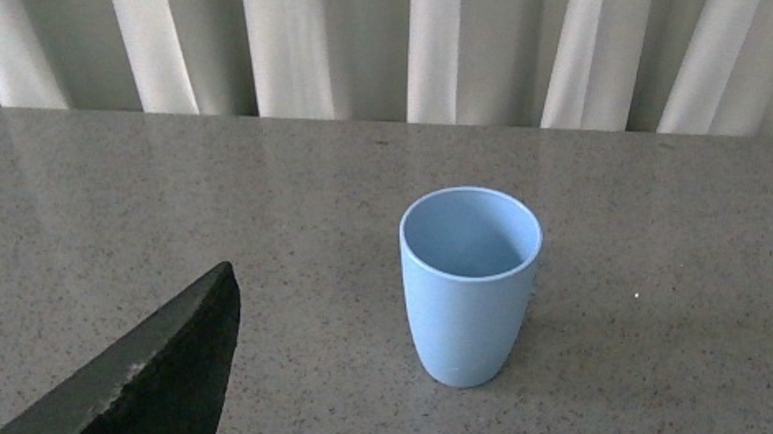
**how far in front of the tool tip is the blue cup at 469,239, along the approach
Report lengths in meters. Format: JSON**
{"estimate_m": 0.249}

